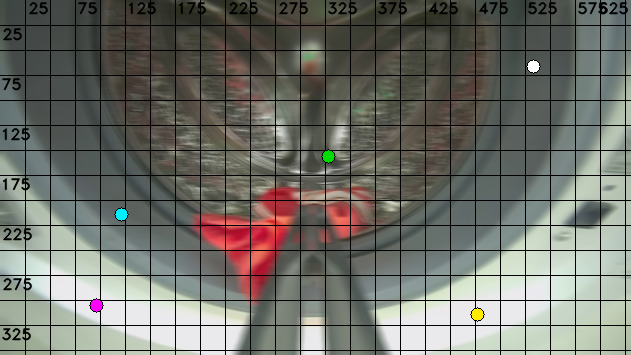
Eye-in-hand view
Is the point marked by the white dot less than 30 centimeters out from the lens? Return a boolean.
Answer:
True
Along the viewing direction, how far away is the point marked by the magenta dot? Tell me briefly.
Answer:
20.3 centimeters or so.
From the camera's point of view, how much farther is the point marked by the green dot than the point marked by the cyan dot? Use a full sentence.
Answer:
The point marked by the green dot is 34.1 centimeters farther back.
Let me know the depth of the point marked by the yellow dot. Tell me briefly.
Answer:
I'd estimate 19.0 centimeters.
